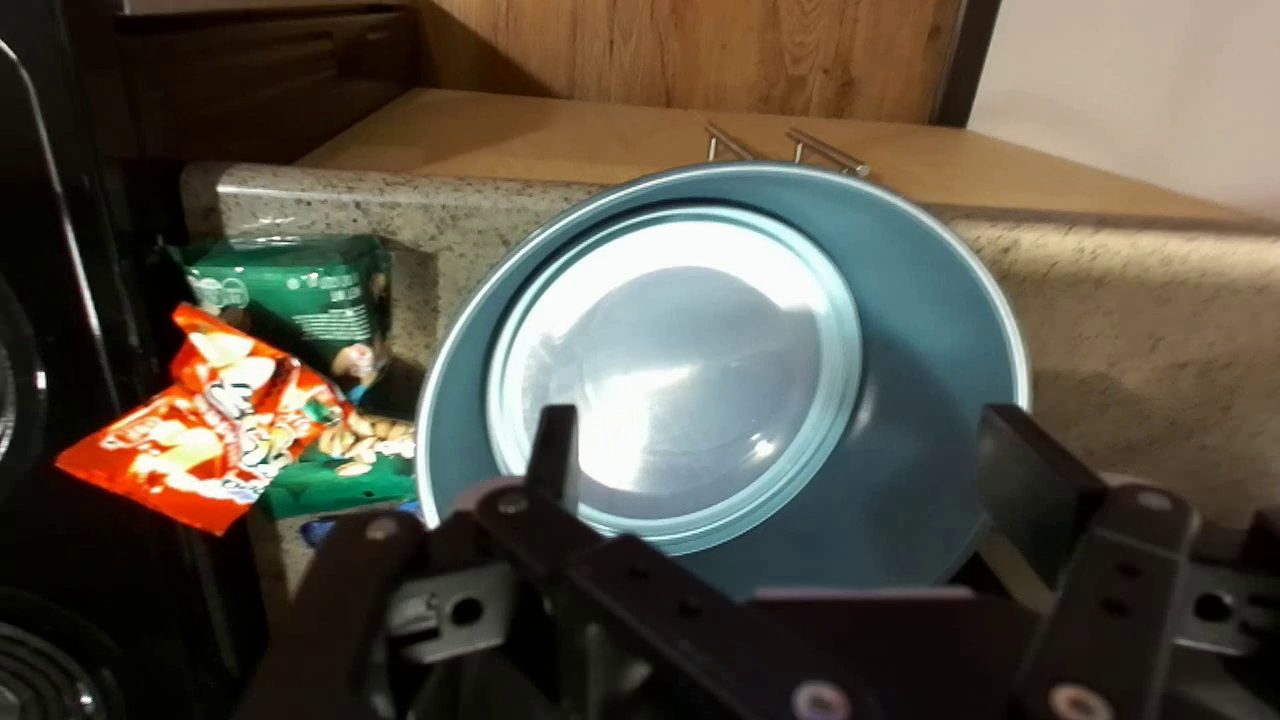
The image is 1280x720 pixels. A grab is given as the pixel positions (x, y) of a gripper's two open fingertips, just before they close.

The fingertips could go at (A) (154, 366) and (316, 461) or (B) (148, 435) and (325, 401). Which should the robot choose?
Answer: A

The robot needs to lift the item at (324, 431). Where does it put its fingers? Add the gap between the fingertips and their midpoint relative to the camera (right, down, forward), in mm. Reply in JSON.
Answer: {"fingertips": [[152, 367], [314, 463]], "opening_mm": 90, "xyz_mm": [-211, 29, 380]}

